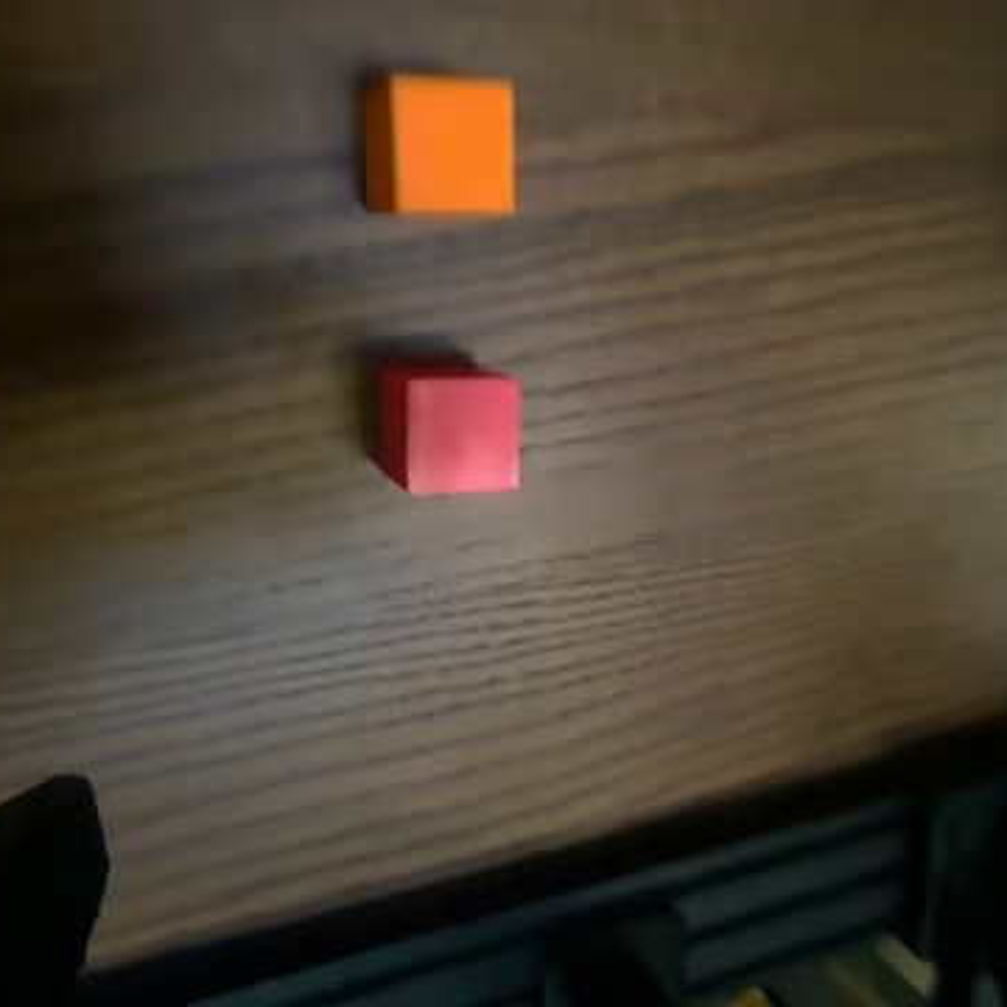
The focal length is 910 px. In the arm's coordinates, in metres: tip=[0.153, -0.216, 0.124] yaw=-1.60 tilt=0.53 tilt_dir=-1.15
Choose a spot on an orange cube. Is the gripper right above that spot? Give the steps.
Orange cube: pixel (437, 116)
Spot straight below the gripper: (296, 529)
Offset right in the image ≈ 0.028 m
Offset up in the image ≈ 0.090 m
Image right, in the arm's axes = (cos(yaw), sin(yaw)) = (cos(-1.60), sin(-1.60)) = (-0.029, -1.000)
Image up, in the arm's axes = (-sin(yaw), cos(yaw)) = (1.000, -0.029)
Move = offset right × image right + offset up × image up = 0.028 × (-0.029, -1.000) + 0.090 × (1.000, -0.029) = (0.089, -0.031) m
Target = tip + move = (0.153, -0.216) + (0.089, -0.031) = (0.242, -0.247) m
Length of the move = √(0.089² + (-0.031)²) = 0.094 m
Lined up (within 0.02 m)? 0.094 ≥ 0.02, so no
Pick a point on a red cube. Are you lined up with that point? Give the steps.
Red cube: pixel (448, 404)
Spot straight below the gripper: (296, 529)
Offset right in the image ≈ 0.030 m
Offset up in the image ≈ 0.032 m
Image right, in the arm's axes = (cos(yaw), sin(yaw)) = (cos(-1.60), sin(-1.60)) = (-0.029, -1.000)
Image up, in the arm's axes = (-sin(yaw), cos(yaw)) = (1.000, -0.029)
Move = offset right × image right + offset up × image up = 0.030 × (-0.029, -1.000) + 0.032 × (1.000, -0.029) = (0.031, -0.031) m
Target = tip + move = (0.153, -0.216) + (0.031, -0.031) = (0.184, -0.247) m
Length of the move = √(0.031² + (-0.031)²) = 0.044 m
Lined up (within 0.02 m)? 0.044 ≥ 0.02, so no
